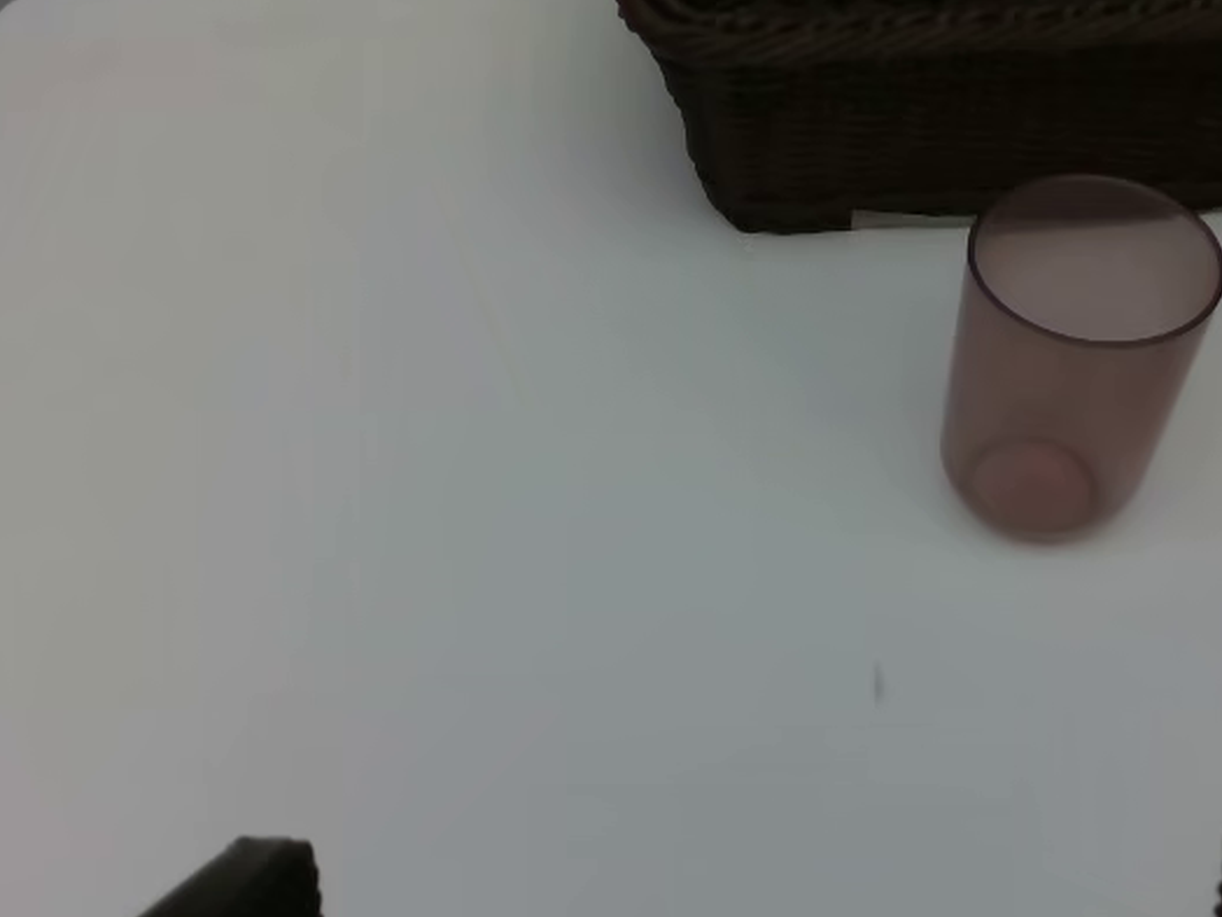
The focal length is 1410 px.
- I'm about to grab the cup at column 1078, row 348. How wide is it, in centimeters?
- 6.6 centimeters.
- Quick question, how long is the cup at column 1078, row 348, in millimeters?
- 110 millimeters.
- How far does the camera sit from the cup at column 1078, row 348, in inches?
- 14.6 inches.
